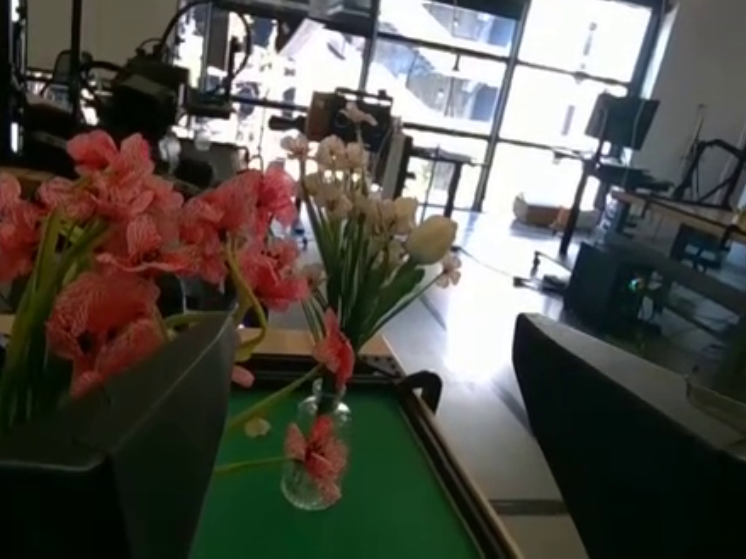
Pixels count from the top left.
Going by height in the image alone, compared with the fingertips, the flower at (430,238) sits higher.
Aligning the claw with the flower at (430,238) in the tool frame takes 6.7 centimeters right and 9.7 centimeters down.
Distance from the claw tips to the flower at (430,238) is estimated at 35.1 centimeters.
